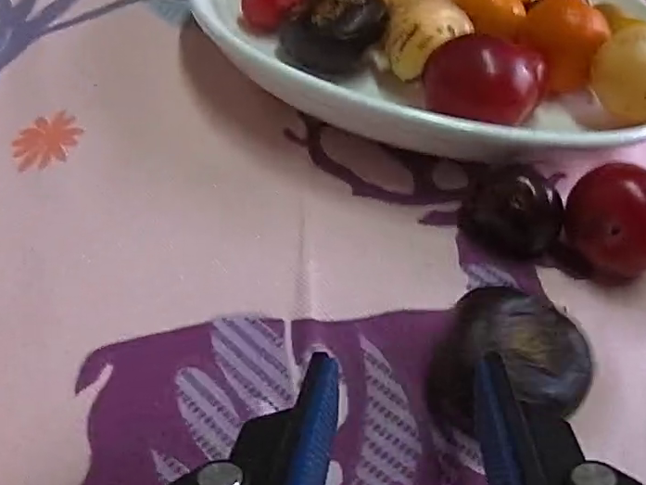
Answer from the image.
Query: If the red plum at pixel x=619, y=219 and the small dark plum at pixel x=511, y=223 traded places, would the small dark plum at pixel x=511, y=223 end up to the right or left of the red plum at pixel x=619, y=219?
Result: right
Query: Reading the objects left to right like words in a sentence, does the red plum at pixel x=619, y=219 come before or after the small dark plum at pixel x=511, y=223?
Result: after
